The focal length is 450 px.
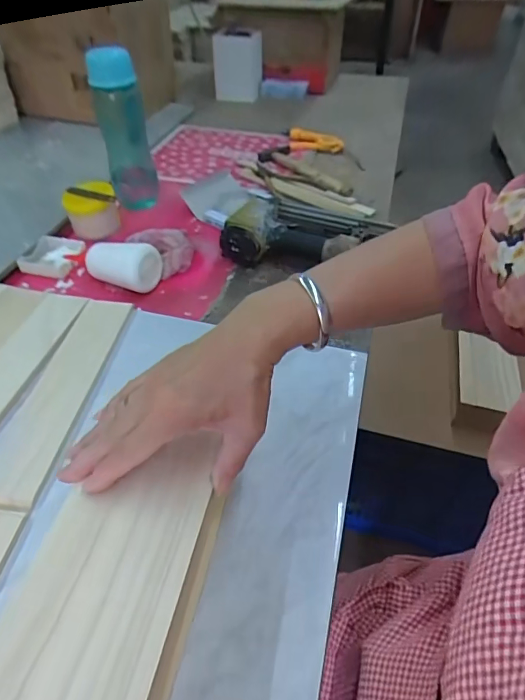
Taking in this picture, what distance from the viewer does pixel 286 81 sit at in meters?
1.253

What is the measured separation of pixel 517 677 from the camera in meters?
0.153

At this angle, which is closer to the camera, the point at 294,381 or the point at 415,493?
the point at 294,381

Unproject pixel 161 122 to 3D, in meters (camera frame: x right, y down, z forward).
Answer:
(-0.250, -0.562, 1.104)

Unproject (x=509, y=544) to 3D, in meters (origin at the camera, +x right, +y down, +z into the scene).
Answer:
(0.106, 0.084, 0.193)

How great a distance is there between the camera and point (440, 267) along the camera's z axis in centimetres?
32.7

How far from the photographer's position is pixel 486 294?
12.15 inches

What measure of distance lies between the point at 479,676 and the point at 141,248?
549mm

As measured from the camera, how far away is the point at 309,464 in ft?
1.372

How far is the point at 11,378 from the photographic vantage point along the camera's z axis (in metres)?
0.470

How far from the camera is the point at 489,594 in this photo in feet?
0.603

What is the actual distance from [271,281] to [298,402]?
23.7cm

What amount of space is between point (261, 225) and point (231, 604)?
1.558 feet

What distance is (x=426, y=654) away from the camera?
1.001 ft

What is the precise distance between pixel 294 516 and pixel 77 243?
1.759 ft

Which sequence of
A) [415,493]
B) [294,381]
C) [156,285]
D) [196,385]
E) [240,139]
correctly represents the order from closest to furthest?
[196,385]
[294,381]
[156,285]
[415,493]
[240,139]

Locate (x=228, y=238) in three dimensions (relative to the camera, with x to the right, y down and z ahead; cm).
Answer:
(-4.8, -15.9, 63.7)

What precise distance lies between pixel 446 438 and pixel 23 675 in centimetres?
83.4

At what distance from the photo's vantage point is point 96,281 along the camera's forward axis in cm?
64.0

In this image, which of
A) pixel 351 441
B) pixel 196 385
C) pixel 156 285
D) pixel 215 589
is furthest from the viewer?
pixel 156 285

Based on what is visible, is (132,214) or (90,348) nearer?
(90,348)

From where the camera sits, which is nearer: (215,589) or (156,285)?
(215,589)

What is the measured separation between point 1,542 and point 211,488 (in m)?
0.181
